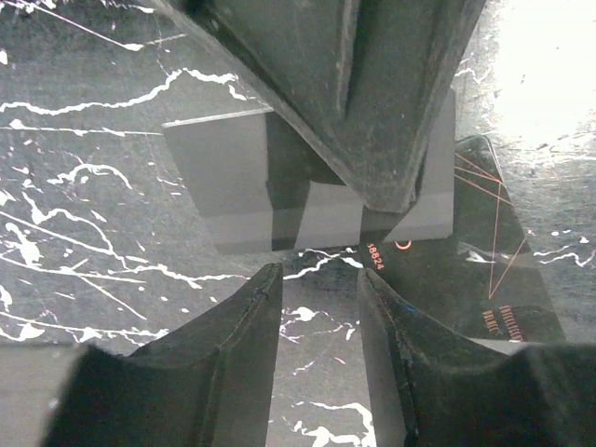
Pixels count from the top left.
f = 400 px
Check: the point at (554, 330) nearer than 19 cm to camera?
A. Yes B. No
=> A
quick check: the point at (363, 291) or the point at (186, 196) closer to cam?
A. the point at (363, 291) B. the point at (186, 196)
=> A
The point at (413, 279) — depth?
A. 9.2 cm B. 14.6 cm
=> B
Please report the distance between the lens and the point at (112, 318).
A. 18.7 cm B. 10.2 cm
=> A
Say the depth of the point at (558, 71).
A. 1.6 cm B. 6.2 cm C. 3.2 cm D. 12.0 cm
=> D
